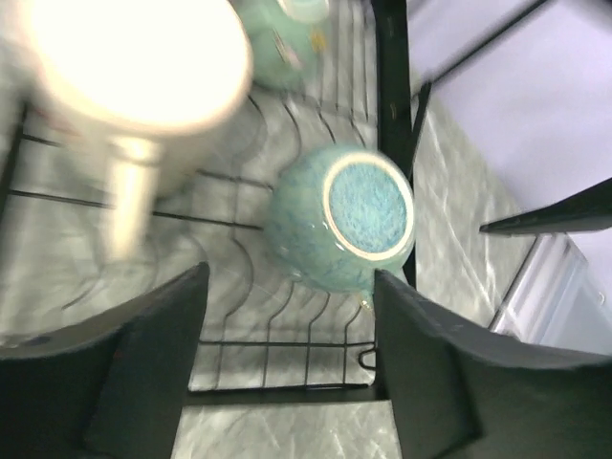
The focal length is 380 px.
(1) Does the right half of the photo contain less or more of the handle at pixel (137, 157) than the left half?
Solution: less
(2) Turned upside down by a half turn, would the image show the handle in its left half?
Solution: no
